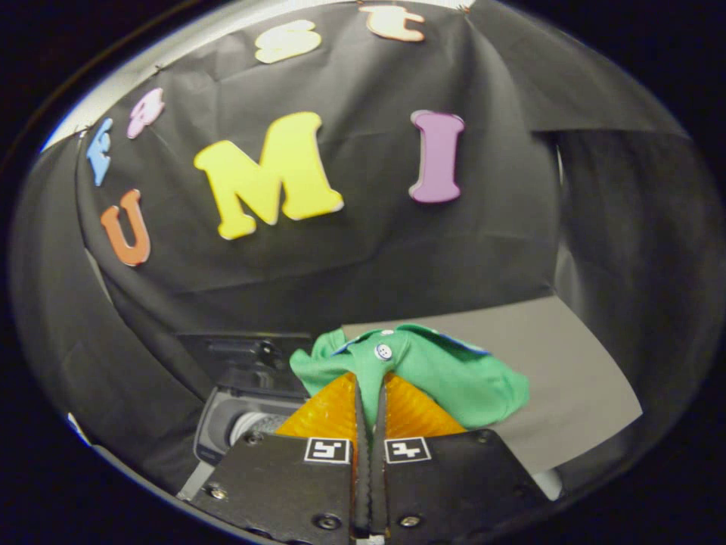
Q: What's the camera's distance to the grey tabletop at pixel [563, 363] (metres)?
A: 0.204
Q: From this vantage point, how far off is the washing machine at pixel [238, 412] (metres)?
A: 0.507
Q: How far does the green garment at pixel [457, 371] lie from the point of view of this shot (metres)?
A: 0.136
